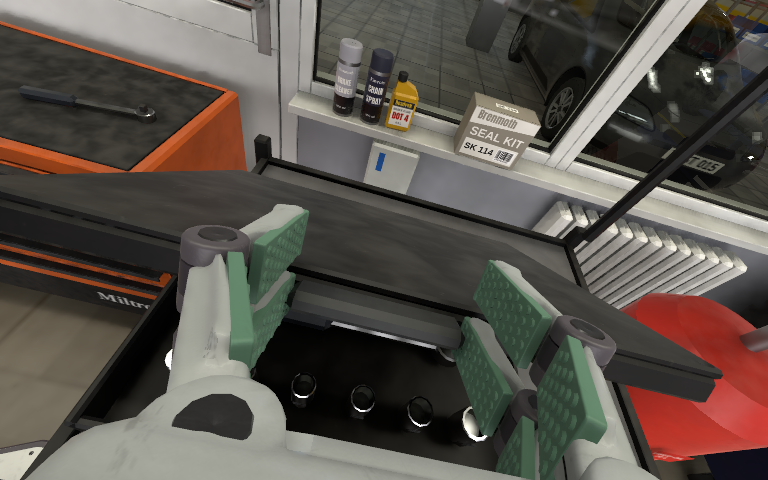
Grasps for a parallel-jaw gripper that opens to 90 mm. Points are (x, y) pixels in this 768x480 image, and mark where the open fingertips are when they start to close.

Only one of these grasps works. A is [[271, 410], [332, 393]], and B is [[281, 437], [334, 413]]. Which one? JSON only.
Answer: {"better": "A", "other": "slips"}

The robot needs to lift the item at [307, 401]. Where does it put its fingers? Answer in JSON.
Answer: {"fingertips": [[279, 393], [324, 396]]}

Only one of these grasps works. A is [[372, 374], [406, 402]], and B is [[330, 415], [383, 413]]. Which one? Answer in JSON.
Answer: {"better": "B", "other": "misses"}

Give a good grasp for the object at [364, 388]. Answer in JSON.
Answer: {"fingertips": [[340, 391], [375, 422]]}

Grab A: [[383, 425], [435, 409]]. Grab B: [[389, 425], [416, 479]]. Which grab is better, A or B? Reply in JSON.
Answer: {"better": "A", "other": "slips"}

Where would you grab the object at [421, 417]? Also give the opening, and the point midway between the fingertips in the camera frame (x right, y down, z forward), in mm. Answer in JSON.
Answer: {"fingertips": [[397, 395], [424, 441]], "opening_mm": 47, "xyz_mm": [27, 177, 300]}

